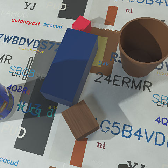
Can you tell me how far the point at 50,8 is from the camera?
0.461m

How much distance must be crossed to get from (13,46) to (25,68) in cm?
6.3

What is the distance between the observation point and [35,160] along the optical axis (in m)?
0.351

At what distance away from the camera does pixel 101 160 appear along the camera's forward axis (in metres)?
0.343

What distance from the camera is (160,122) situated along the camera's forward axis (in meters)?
0.356

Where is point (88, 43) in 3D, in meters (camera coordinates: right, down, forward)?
(0.008, -0.072, 0.369)

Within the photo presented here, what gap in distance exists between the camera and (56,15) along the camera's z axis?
45.3 cm

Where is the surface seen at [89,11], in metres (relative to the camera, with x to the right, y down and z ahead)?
(0.012, -0.157, 0.448)

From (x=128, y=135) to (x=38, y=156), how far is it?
160 mm

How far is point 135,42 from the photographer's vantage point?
383mm

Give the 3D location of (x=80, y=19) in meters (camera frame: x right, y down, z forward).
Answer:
(-0.007, -0.128, 0.411)

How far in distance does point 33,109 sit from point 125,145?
176mm

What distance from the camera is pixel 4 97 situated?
0.338m

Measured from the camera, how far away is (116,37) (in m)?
0.421

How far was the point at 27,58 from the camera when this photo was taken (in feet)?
1.382

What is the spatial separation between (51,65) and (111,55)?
0.408ft
